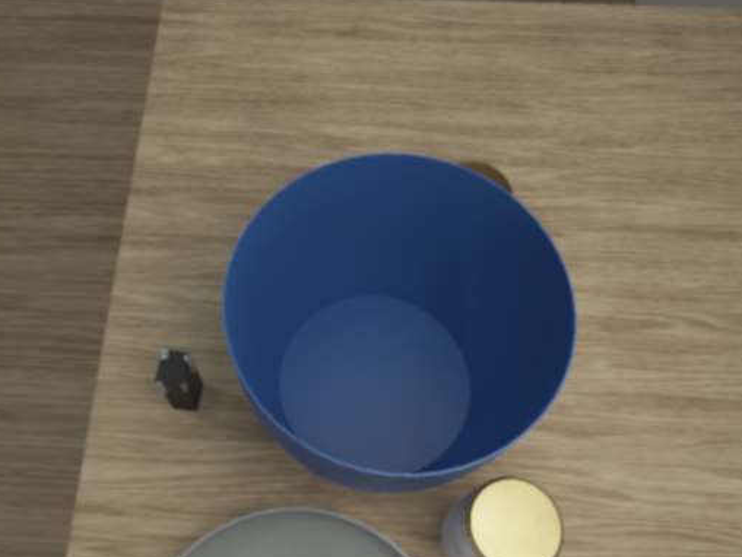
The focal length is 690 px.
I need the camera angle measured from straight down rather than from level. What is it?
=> About 27°
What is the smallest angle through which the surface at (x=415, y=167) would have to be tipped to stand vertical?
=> About 0°
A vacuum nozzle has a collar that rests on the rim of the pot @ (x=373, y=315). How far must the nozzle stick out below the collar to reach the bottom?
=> About 7.7 inches
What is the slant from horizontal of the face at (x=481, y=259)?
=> About 83°
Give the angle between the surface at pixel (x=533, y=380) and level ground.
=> About 85°
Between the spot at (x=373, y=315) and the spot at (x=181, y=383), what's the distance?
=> About 8.5 inches
